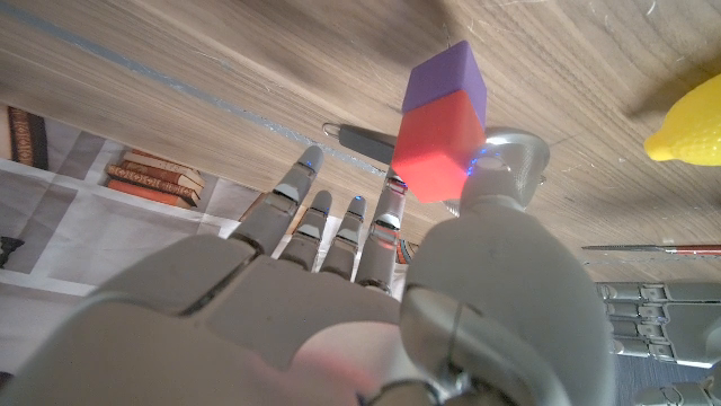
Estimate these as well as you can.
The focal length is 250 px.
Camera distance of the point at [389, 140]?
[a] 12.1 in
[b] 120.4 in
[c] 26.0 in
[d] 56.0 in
[a] 12.1 in
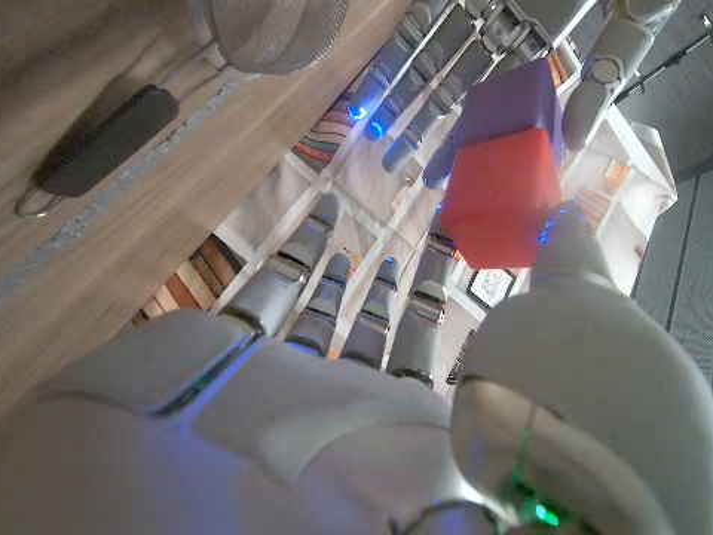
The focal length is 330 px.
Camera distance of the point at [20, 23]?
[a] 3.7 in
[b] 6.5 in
[b] 6.5 in
